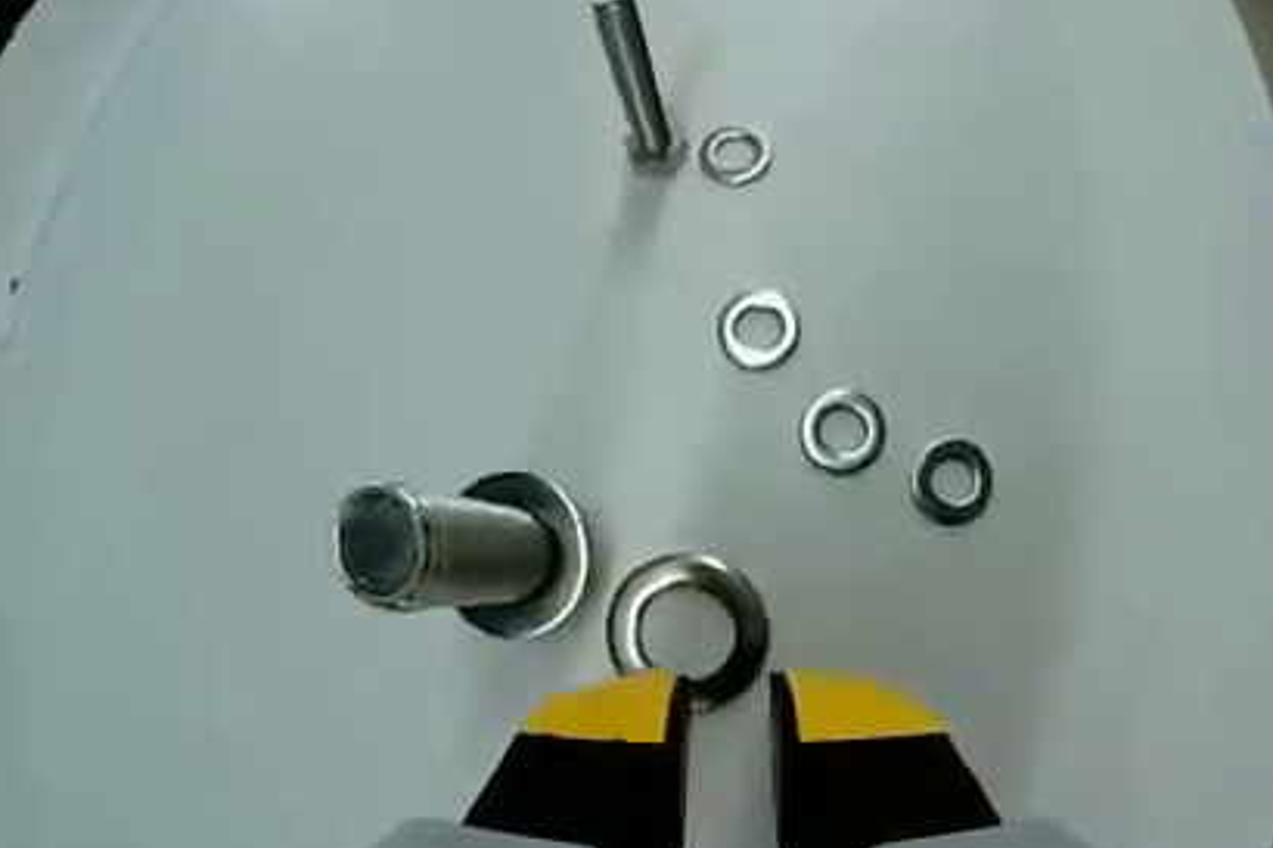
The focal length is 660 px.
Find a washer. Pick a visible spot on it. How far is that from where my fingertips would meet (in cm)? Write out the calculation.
Where the fingertips would meet: at (710, 634), depth ≈ 12.4 cm
Washer: at (839, 461), depth ≈ 14.7 cm
Forward = object depth − fingertip depth = 14.7 − 12.4 = 2.3 cm
Right of the fingertips ≈ 2.9 cm
Down from the fingertips ≈ -3.2 cm
Distance = √(forward² + right² + down²) = √(2.3² + 2.9² + (-3.2)²) = 4.9 cm
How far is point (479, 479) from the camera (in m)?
0.139
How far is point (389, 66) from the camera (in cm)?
19.6
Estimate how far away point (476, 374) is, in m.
0.161
